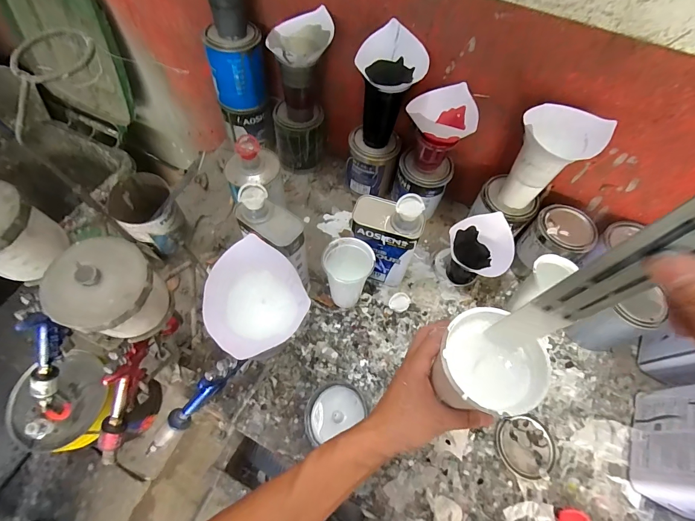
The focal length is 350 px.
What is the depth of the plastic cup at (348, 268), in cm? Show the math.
Opposite edges: (346, 237), (346, 308)
True size ≈ 13.0 cm
Apparent size = 308 − 237 = 71 px
Distance from the camera = focal length × true size ÷ apparent size = 350 × 13.0 ÷ 71 = 64.1 cm
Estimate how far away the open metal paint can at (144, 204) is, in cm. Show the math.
Opposite edges: (118, 182), (183, 241)
True size ≈ 16.3 cm
Apparent size = √((183 − 118)² + (241 − 182)²) = 88 px
Distance from the camera = focal length × true size ÷ apparent size = 350 × 16.3 ÷ 88 = 64.8 cm
